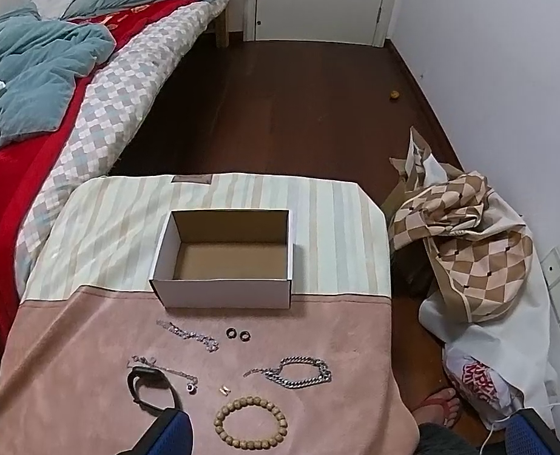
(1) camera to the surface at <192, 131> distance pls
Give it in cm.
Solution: Its depth is about 156.8 centimeters.
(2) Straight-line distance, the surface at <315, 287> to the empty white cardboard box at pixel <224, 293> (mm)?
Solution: I get 130 millimeters.
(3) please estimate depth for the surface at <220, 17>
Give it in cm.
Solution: About 206.8 centimeters from the camera.
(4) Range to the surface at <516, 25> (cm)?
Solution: Approximately 88.2 centimeters.
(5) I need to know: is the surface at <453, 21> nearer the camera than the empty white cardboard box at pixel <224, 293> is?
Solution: No
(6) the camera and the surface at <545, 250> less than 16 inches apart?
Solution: No
